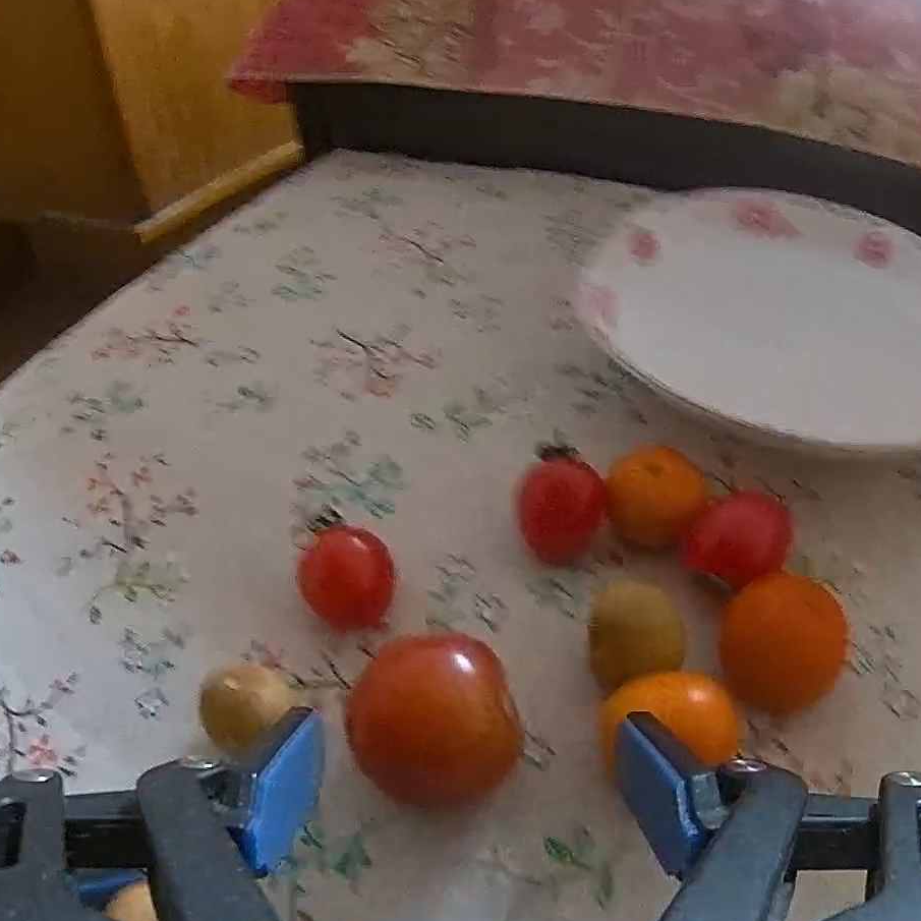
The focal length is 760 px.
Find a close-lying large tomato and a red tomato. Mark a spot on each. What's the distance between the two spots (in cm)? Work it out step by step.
Close-lying large tomato: pixel (435, 727), depth: about 16.1 cm
Red tomato: pixel (559, 493), depth: about 21.6 cm
Gap across the image: about 6.4 cm
Depth gap = 21.6 - 16.1 = 5.5 cm
Total distance = sqrt(gap across the image^2 + depth gap^2) = sqrt(6.4^2 + 5.5^2) = 8.4 cm
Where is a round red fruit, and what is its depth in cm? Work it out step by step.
Position in the image: (344, 571)
Edge pixels: (325, 621), (369, 531)
Span in pixels = sqrt((369 - 325)^2 + (621 - 531)^2) = 100 px
Real span: about 2.8 cm
Distance = focal length * real span / span in pixels = 760 * 2.8 / 100 = 21.3 cm
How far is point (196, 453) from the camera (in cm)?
27.5
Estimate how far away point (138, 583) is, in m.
0.236
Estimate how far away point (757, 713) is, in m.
0.188
